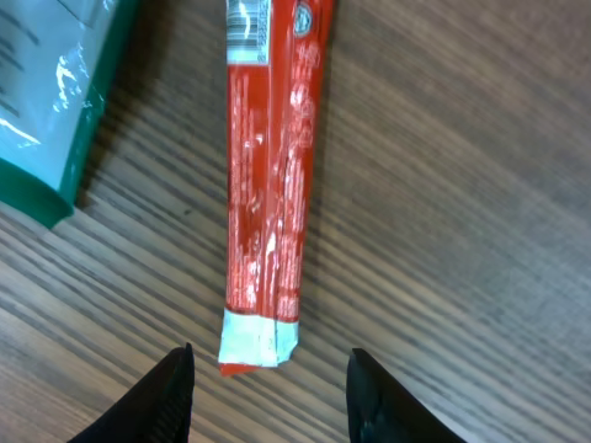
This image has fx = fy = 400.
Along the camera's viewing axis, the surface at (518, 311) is 0.144 metres out.
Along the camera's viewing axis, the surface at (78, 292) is 0.163 metres out.
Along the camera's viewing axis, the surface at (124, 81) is 0.132 metres out.
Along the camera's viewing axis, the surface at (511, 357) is 0.150 metres out.
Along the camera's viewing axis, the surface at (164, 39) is 0.126 metres out.
